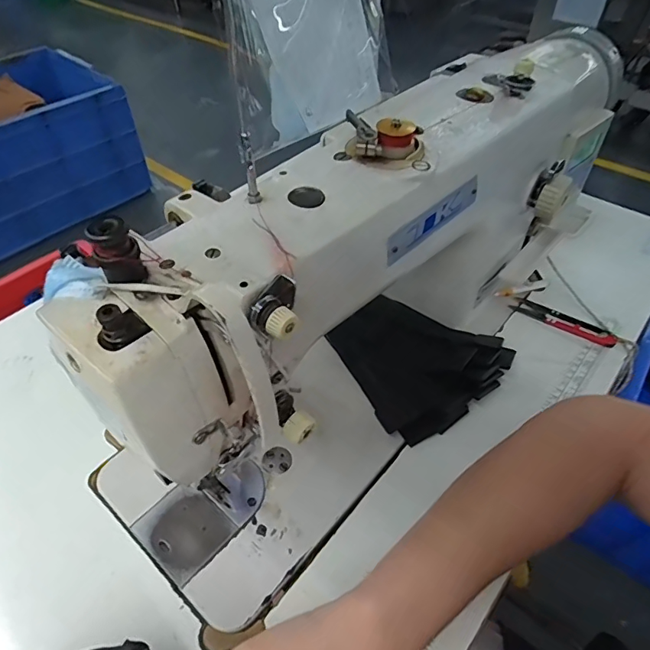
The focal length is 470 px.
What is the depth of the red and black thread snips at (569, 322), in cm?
49.1
